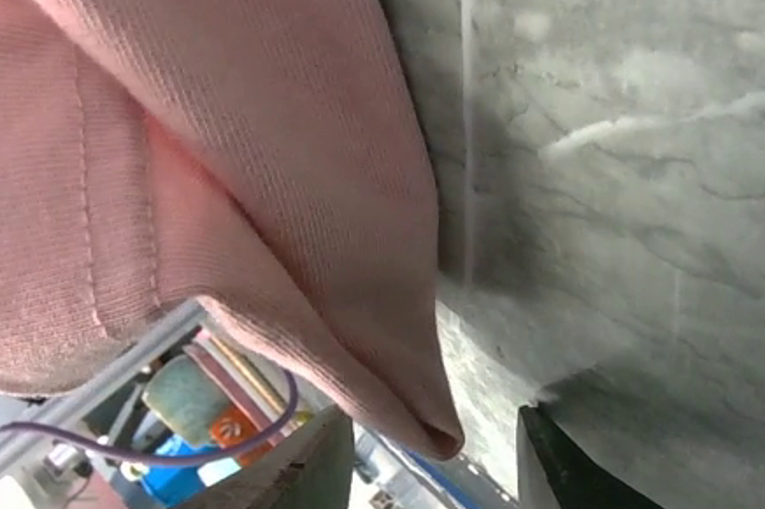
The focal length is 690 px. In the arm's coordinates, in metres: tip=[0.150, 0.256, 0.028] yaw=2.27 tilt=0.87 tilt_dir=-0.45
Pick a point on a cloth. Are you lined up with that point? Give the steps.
Cloth: pixel (146, 114)
Going straight down, the gripper lands at: (490, 370)
Gap right in the picture ≈ -0.030 m
Gap up in the picture ≈ 0.084 m
Picture right, in the arm's axes = (cos(yaw), sin(yaw)) = (cos(2.27), sin(2.27)) = (-0.644, 0.765)
Picture up, in the arm's axes = (-sin(yaw), cos(yaw)) = (-0.765, -0.644)
Move = gap right * picture right + gap up * picture up = -0.030 * (-0.644, 0.765) + 0.084 * (-0.765, -0.644) = (-0.045, -0.077) m
New position = tip + move = (0.150, 0.256) + (-0.045, -0.077) = (0.105, 0.179) m
Length of the move = sqrt((-0.045)^2 + (-0.077)^2) = 0.089 m
Lined up (within 0.02 m)? 0.089 >= 0.02, so no
